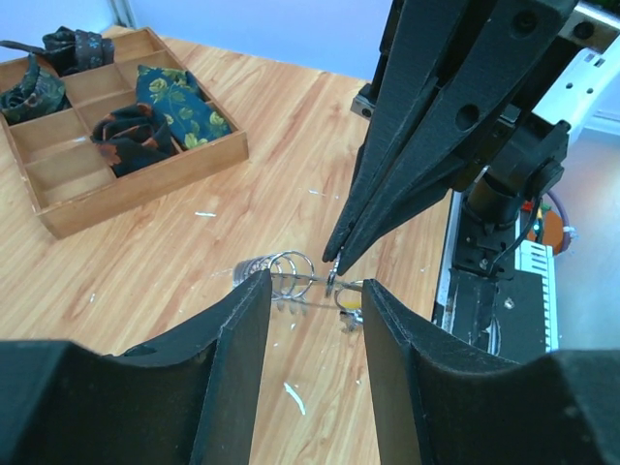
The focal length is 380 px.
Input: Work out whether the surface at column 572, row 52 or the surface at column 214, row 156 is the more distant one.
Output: The surface at column 214, row 156
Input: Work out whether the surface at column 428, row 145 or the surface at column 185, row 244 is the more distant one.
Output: The surface at column 185, row 244
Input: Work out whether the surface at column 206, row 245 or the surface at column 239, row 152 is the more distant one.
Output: The surface at column 239, row 152
